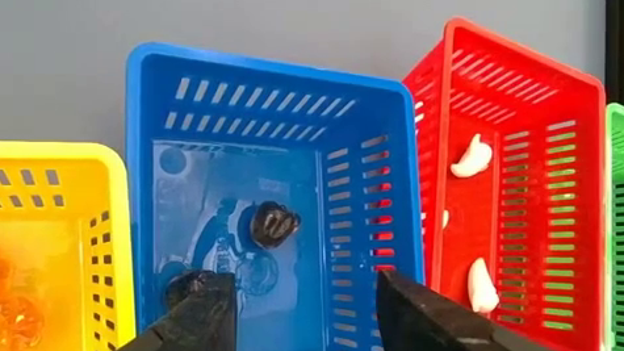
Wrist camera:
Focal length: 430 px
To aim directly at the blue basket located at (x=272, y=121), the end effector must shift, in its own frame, up.
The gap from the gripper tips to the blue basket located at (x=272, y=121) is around 10.1 centimeters.
